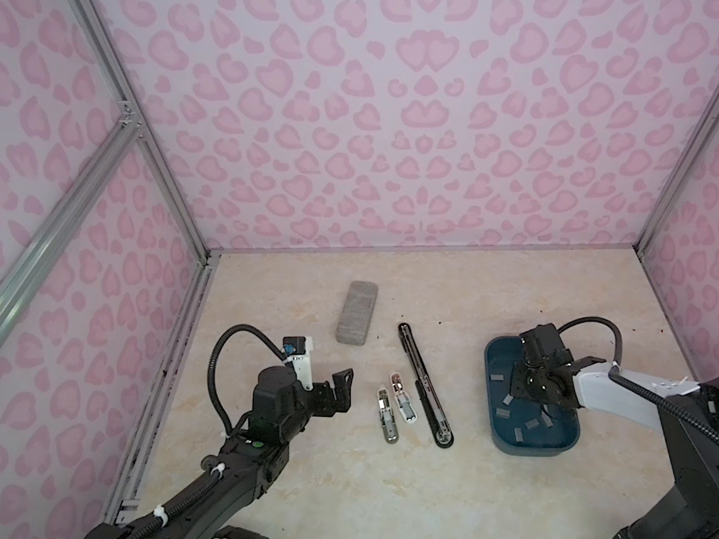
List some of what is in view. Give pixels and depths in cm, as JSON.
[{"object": "grey stone block", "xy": [354, 322], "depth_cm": 105.0}]
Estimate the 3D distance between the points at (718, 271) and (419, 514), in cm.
81.7
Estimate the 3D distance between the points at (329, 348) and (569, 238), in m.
0.710
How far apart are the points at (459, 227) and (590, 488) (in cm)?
67.6
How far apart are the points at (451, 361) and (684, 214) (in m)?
0.676
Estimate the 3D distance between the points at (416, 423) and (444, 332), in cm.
23.3
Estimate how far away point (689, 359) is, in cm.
106.7
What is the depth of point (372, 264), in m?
1.208
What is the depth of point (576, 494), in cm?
83.8
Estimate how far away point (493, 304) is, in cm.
112.5
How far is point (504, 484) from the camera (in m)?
0.850
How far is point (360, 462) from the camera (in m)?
0.878
